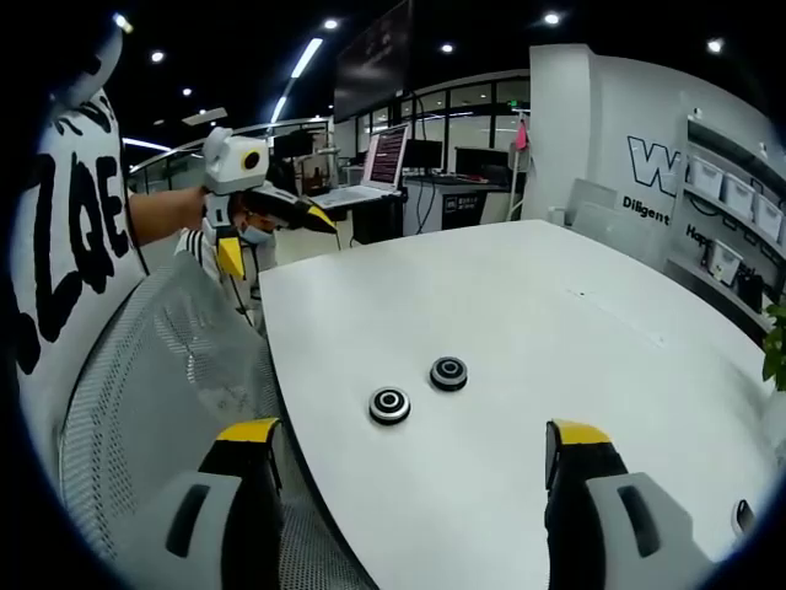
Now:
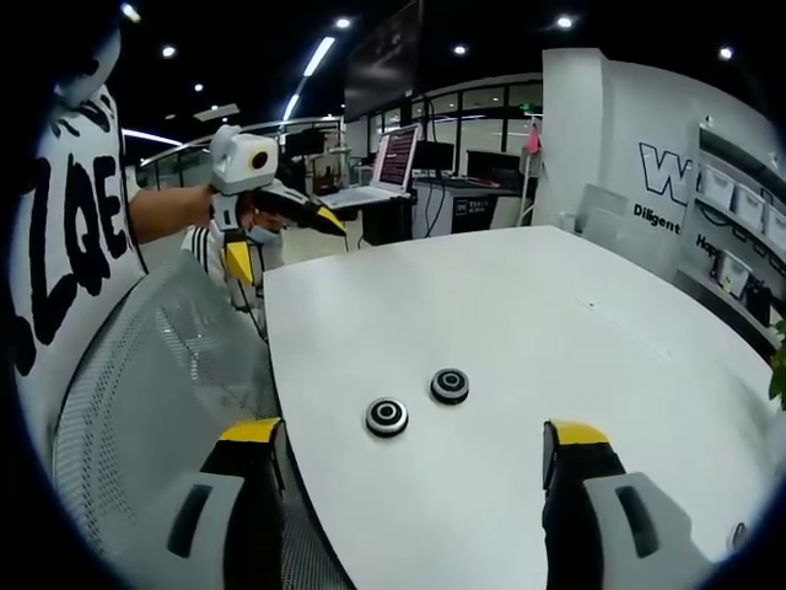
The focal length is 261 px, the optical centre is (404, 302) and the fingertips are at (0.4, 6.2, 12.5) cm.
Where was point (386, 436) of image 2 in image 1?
[389, 424]
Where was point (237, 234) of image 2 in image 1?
[229, 230]
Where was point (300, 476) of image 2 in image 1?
[307, 468]
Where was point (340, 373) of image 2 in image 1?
[341, 366]
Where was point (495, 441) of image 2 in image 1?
[495, 427]
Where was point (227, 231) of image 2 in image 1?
[219, 228]
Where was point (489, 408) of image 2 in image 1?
[487, 395]
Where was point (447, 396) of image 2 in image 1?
[447, 383]
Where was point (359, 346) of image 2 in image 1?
[357, 339]
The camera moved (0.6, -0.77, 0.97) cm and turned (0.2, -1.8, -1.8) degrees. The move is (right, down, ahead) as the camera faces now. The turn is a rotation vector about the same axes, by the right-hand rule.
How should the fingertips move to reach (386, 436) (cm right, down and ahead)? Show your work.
Match in image 1: (389, 424)
Lens distortion: too large to triangulate
Depth by eye ~ 23.7 cm
Right of the camera ~ -1.8 cm
Down from the camera ~ 13.4 cm
Offset = (right, down, depth) - fingertips = (-1.8, 13.4, 23.7) - (0.4, 6.2, 12.5) = (-2.2, 7.2, 11.2) cm
Would the fingertips close on that exact spot? no
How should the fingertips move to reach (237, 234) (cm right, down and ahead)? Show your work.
Match in image 1: (229, 230)
Lens distortion: too large to triangulate
Depth by eye ~ 22.9 cm
Right of the camera ~ -17.7 cm
Down from the camera ~ -7.3 cm
Offset = (right, down, depth) - fingertips = (-17.7, -7.3, 22.9) - (0.4, 6.2, 12.5) = (-18.1, -13.5, 10.4) cm
Would the fingertips close on that exact spot? no
